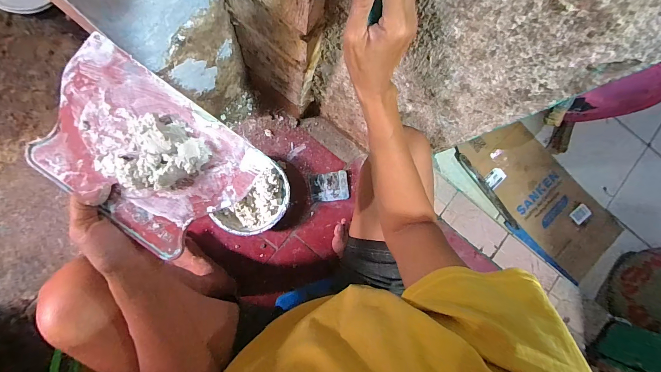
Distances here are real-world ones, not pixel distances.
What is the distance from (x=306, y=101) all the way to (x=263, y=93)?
15.5 centimetres

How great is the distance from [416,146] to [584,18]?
288 mm

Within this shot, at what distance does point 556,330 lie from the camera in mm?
230

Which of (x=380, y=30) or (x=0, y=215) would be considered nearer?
(x=380, y=30)

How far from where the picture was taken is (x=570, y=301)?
2.879 ft

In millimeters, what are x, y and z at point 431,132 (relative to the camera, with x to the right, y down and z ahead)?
(173, -91, 509)

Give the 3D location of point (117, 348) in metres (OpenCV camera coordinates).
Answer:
(-0.239, 0.182, 0.332)

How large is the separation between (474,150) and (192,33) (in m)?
0.88

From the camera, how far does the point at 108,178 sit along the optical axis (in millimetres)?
287

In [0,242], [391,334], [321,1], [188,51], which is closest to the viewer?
[391,334]

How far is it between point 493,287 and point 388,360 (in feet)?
0.39

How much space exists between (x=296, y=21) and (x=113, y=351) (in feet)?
1.51

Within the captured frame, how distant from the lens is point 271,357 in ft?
1.20

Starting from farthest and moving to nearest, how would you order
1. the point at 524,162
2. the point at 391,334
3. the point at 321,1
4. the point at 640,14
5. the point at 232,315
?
1. the point at 524,162
2. the point at 232,315
3. the point at 321,1
4. the point at 391,334
5. the point at 640,14

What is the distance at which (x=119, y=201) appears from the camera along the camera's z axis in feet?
0.95

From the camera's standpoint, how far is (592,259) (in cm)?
97.4

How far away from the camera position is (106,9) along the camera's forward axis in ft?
1.15

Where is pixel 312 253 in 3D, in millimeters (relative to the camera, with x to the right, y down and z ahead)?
(-48, 180, 788)

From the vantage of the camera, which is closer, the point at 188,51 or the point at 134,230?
the point at 134,230

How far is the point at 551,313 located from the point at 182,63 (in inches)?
24.48

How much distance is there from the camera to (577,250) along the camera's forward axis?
991 mm

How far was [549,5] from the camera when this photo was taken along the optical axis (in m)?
0.24

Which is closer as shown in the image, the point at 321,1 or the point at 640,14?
the point at 640,14
